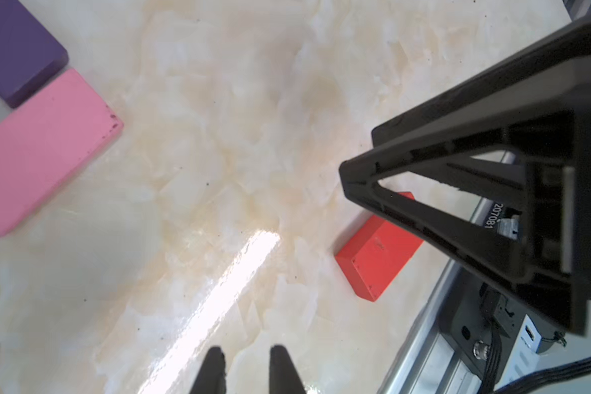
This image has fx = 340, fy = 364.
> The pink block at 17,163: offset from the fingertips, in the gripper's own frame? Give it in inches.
3.3 inches to the left / 1.4 inches up / 1.9 inches forward
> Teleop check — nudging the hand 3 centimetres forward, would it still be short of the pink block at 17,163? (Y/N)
Y
